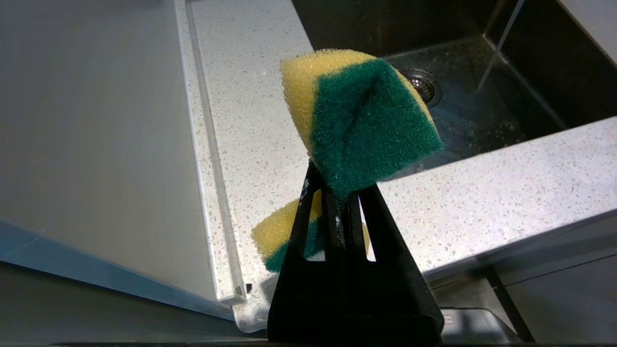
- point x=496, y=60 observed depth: 722 mm
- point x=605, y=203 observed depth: 332 mm
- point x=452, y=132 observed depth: 649 mm
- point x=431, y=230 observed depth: 316 mm
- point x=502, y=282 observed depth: 1013 mm
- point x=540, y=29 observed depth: 591 mm
